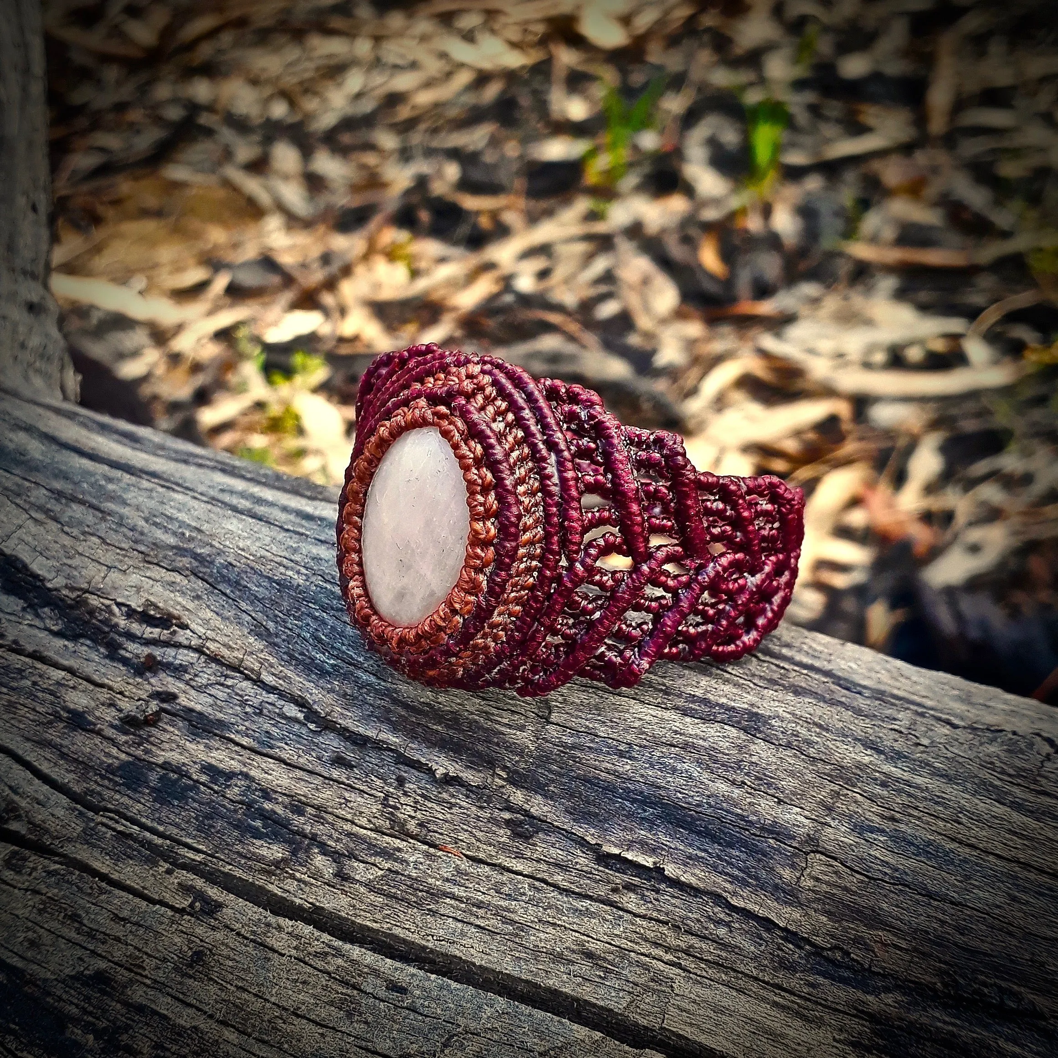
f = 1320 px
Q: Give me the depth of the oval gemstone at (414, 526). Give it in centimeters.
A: 17.7 cm.
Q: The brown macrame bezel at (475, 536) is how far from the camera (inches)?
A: Maybe 6.7 in.
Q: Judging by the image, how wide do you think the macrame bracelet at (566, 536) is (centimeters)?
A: That'd be about 4.1 cm.
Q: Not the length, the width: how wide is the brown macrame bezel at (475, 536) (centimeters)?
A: About 2.0 cm, judging by the image.
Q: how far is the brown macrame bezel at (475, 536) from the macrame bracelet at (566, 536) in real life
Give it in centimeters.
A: It's about 1.2 cm.
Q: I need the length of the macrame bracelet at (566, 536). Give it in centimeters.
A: 6.1 cm, roughly.
